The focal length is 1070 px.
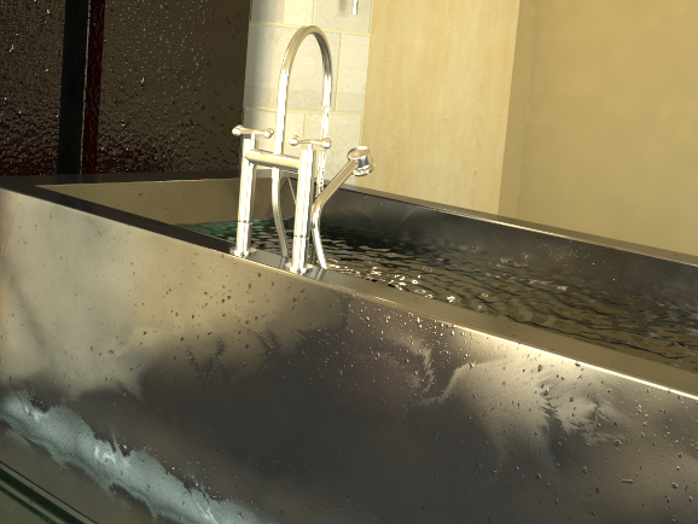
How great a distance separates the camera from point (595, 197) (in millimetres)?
5340

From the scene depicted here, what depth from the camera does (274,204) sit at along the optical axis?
6.77 ft

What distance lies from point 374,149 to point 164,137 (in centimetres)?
142

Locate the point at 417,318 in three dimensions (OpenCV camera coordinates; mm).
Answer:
(113, 92, 1773)

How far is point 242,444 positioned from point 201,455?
5.4 inches

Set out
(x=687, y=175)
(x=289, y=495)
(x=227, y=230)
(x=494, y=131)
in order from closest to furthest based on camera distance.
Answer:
(x=289, y=495)
(x=227, y=230)
(x=687, y=175)
(x=494, y=131)

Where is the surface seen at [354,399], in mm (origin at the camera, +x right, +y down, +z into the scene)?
(10, 238, 1891)

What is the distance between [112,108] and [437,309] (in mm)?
1928

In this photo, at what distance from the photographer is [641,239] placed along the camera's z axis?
17.0 ft

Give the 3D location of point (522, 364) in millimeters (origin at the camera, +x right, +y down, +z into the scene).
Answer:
(264, 154, 1634)

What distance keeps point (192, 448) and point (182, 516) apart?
152 mm

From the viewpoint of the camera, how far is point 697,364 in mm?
2018

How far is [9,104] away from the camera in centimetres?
315

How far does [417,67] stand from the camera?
16.0 feet

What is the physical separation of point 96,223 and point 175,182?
26.9 inches

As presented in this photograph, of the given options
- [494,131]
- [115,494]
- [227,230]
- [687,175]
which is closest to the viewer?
[115,494]

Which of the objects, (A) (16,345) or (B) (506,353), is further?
(A) (16,345)

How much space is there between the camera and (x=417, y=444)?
5.90 ft

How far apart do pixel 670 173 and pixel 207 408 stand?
3464 millimetres

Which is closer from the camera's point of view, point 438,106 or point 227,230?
point 227,230

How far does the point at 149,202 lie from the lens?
3.00 meters

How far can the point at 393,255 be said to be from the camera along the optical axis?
2.86 meters

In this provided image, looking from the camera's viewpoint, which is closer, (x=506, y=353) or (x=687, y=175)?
(x=506, y=353)
